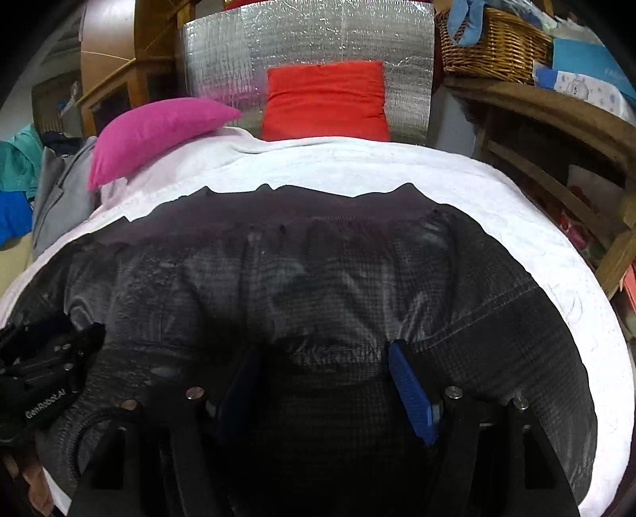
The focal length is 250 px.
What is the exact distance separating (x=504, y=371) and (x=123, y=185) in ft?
2.460

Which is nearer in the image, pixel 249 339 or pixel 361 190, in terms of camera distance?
pixel 249 339

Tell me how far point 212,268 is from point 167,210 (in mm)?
165

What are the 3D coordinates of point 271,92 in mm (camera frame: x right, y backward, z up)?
(-172, -641, 637)

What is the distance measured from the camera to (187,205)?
9.28 inches

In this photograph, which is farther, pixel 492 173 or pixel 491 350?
pixel 492 173

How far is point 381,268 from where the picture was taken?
13.9 cm

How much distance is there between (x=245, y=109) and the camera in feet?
2.512

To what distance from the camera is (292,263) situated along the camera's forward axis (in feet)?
0.463

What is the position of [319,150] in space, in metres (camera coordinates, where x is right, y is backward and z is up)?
(-0.004, -0.470, 0.274)

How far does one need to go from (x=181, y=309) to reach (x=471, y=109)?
105.2 centimetres

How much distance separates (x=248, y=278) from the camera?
0.452 feet

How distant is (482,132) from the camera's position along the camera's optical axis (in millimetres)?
663

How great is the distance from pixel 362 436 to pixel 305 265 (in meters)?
0.096

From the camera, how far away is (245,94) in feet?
2.337

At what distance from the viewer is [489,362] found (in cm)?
9.6

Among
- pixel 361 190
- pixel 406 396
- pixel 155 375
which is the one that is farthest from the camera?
pixel 361 190
